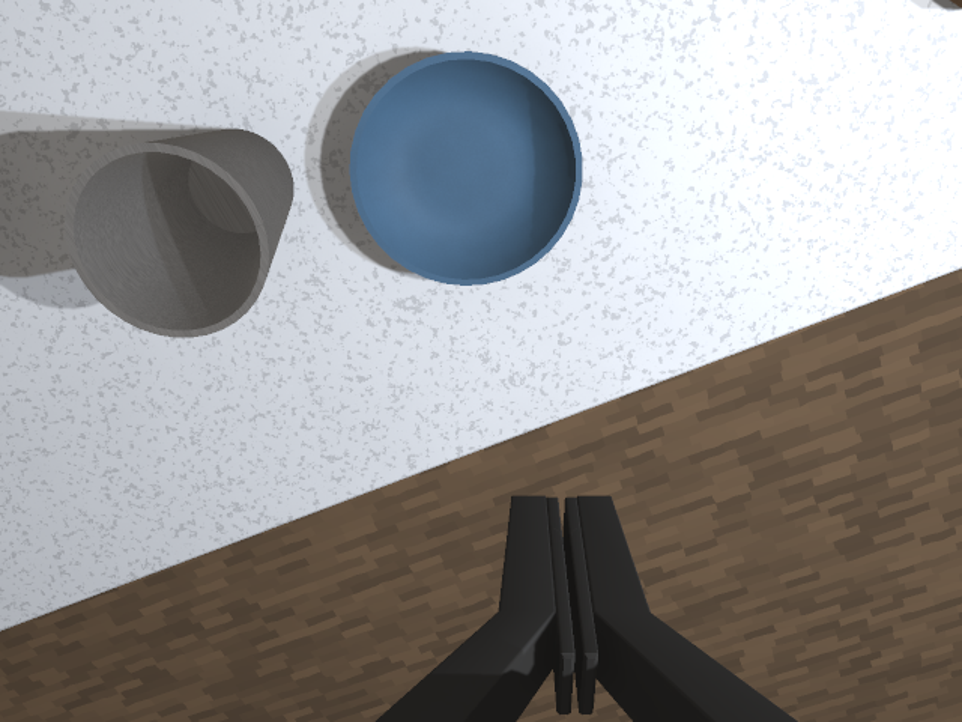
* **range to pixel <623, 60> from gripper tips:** 28 cm.
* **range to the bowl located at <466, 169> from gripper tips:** 27 cm.
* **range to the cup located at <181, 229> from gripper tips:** 29 cm.
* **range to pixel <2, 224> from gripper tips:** 36 cm.
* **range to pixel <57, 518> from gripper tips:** 42 cm.
